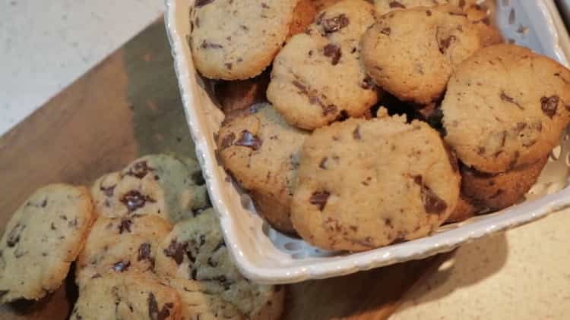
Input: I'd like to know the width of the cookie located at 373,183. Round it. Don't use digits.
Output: six centimetres
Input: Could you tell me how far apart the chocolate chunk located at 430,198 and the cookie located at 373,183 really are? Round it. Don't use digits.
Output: two centimetres
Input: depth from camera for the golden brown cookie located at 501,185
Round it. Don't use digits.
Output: thirty-four centimetres
